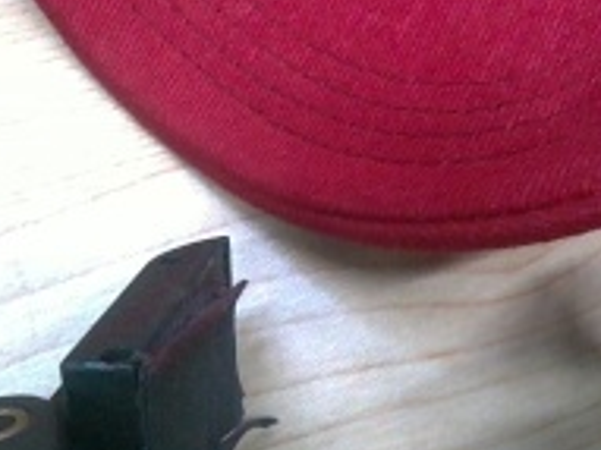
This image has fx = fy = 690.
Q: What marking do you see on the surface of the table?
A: Wood grain lines
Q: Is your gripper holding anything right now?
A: No, my gripper isn't holding anything.
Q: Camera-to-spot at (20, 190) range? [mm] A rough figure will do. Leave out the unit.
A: 129
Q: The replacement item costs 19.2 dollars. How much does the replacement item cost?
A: The replacement item costs 19.2 dollars.
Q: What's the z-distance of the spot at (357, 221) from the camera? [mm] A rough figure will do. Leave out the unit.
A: 115
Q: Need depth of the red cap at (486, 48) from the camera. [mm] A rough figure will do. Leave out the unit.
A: 131
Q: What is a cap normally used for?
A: It is worn on the head, often to shade the eyes from the sun.
